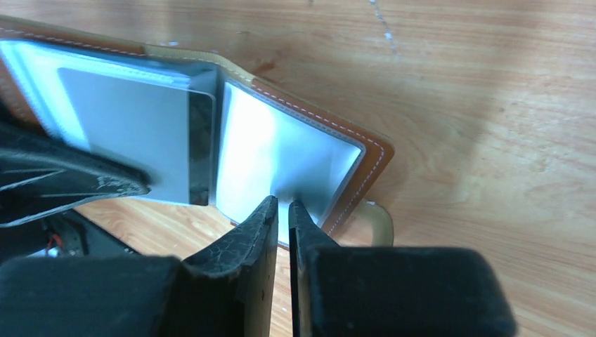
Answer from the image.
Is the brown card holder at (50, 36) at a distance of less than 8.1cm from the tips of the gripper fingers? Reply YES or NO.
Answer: NO
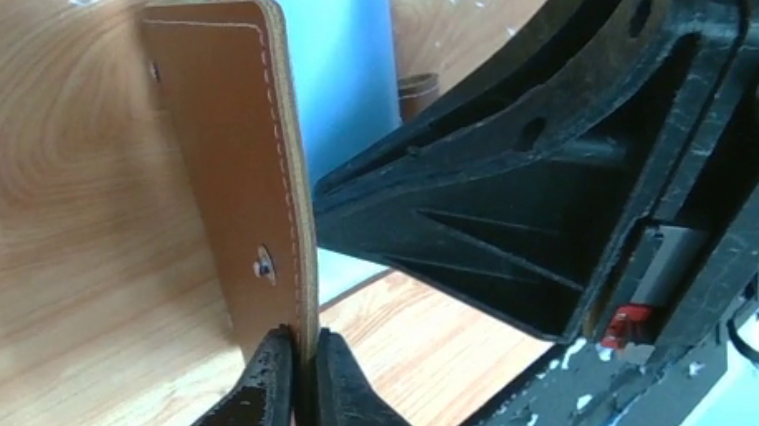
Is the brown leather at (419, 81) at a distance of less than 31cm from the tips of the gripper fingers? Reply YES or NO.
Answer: YES
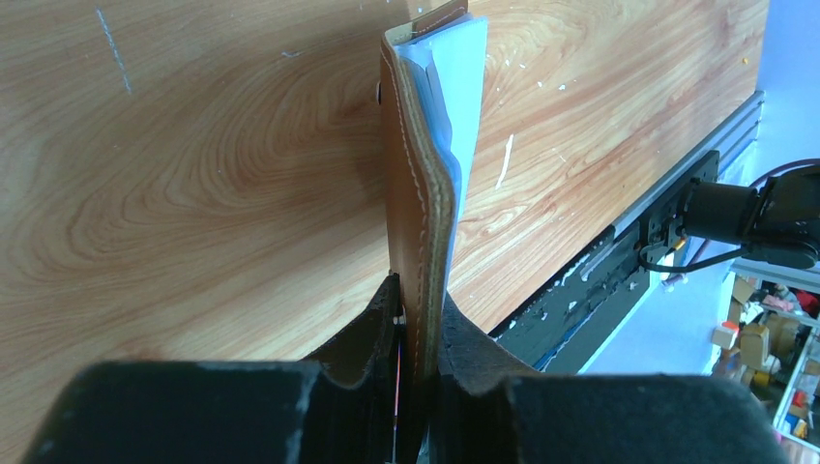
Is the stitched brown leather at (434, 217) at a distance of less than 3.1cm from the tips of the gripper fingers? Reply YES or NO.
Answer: NO
